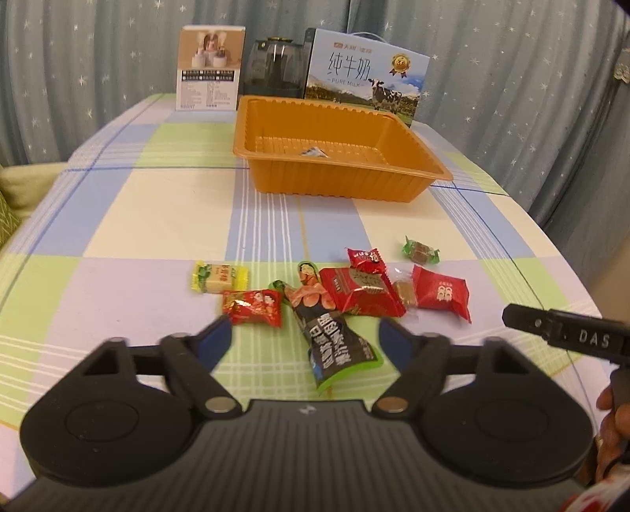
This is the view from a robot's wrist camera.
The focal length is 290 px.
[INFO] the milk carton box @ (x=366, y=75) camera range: 21.6 inches.
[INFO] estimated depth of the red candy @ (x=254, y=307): 8.0 inches.
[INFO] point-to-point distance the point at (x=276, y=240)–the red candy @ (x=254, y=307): 3.9 inches.
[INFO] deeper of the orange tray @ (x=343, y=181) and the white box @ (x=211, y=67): The white box.
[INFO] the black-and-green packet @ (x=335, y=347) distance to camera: 6.8 inches.
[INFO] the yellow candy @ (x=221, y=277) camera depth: 8.9 inches.
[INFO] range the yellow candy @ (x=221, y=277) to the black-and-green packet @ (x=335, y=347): 4.2 inches.
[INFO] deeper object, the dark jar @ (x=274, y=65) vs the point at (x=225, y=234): The dark jar @ (x=274, y=65).
